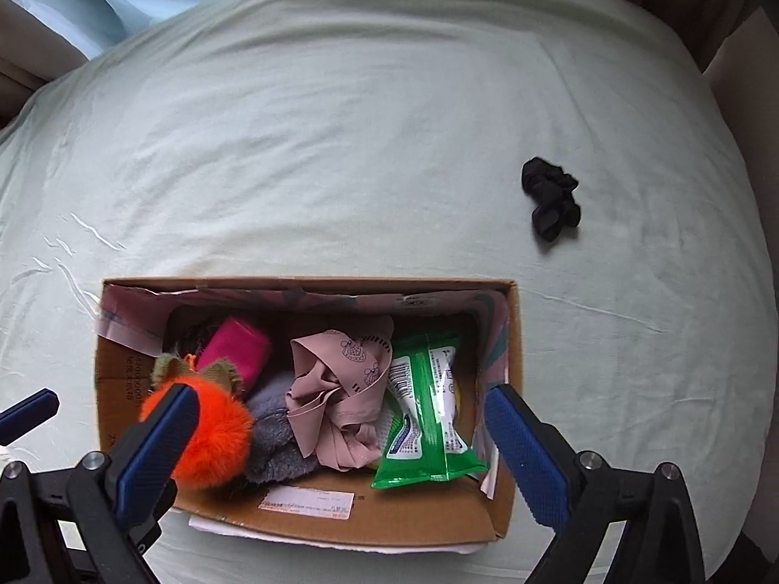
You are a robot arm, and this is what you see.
What's the grasp width for the pink cloth located at (334, 396), in inches? Digits only.
2.5
When you look at this photo, can you tell me which of the two, the small black scrap or the green packet, is positioned farther away from the camera that took it?
small black scrap
From where this photo was taken, how far away is the cardboard box, in inches? Digits only.
7.3
Report the depth value at the pink cloth located at (334, 396). (Unit: inches) Digits only.
8.8
